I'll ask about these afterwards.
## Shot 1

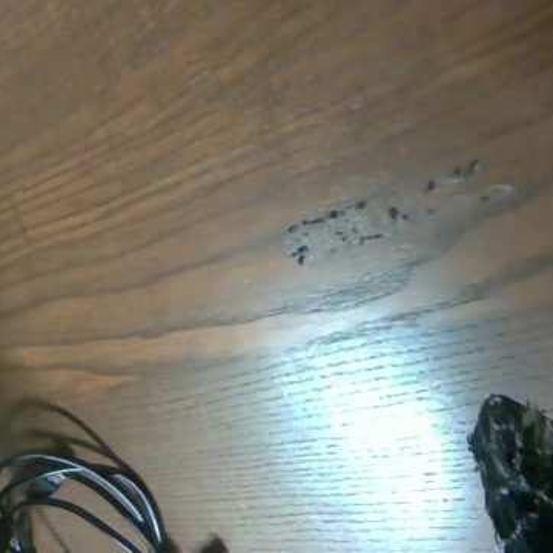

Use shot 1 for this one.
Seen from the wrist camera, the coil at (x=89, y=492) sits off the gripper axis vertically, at 0.177 metres down.
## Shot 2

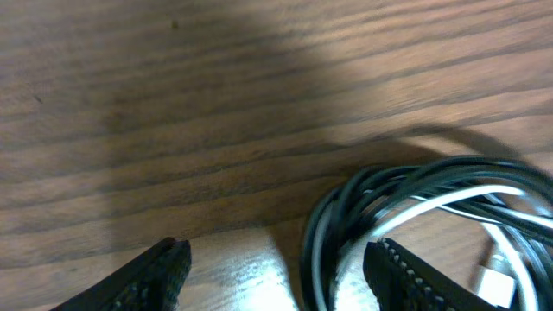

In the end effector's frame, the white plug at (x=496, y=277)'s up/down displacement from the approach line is 0.034 metres down.
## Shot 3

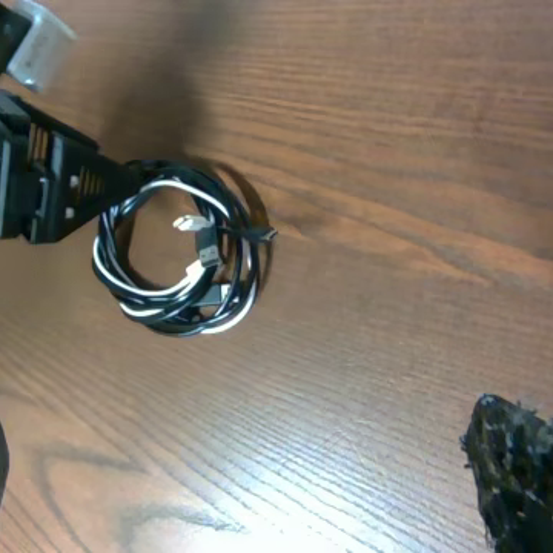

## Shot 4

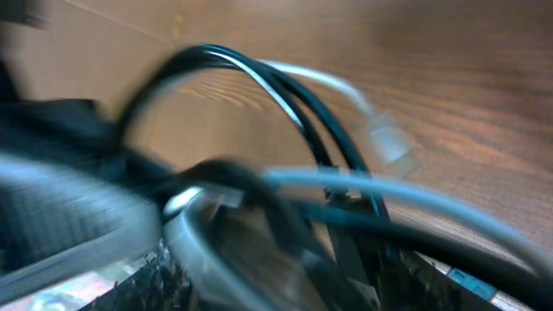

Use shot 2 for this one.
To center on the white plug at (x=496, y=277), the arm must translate right.
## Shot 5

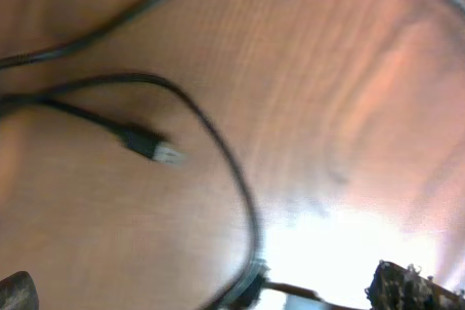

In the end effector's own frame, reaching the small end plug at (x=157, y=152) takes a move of 0.022 metres left, 0.007 metres up and 0.111 metres forward.
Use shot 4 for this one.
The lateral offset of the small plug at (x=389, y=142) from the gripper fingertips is 0.115 metres right.
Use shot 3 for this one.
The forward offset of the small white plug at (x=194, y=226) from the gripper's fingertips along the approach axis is 0.253 metres.
